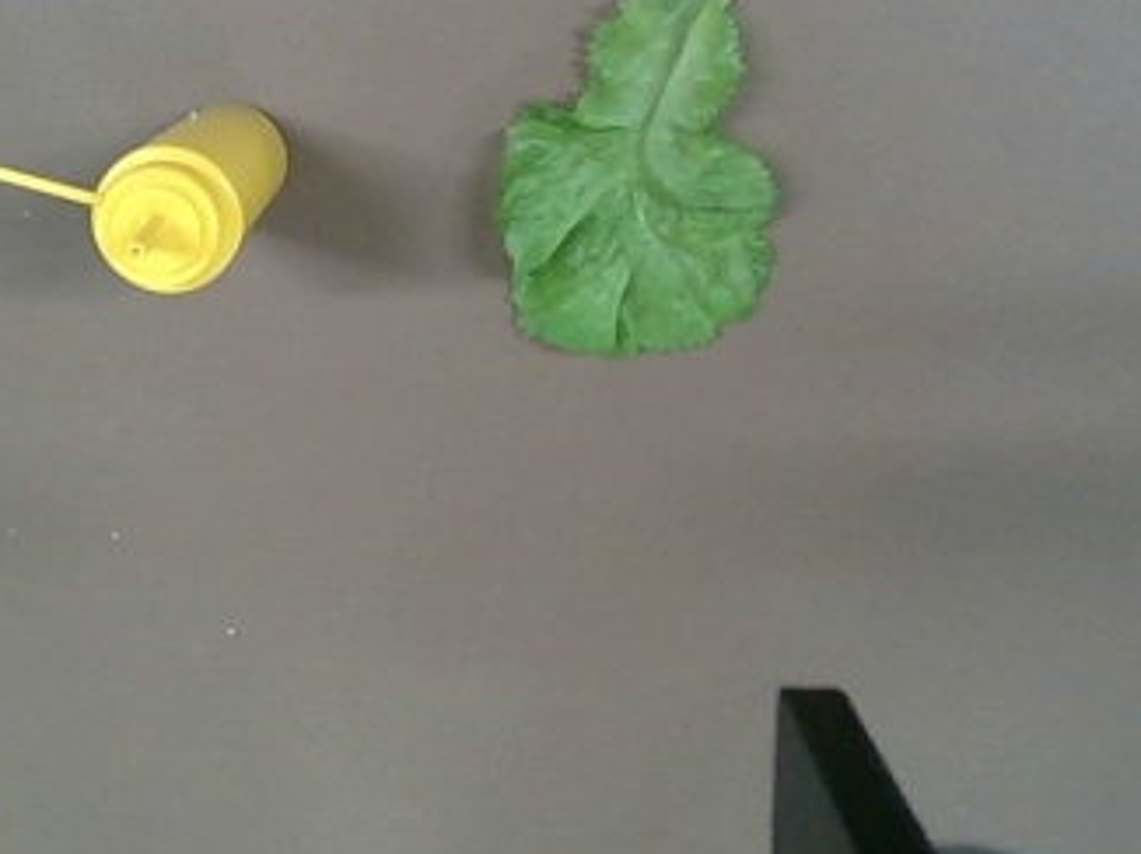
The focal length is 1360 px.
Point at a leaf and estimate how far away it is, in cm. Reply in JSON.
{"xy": [631, 211], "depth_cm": 55.4}
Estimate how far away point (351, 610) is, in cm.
60.1
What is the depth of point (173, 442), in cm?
58.9
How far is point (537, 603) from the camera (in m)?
0.599
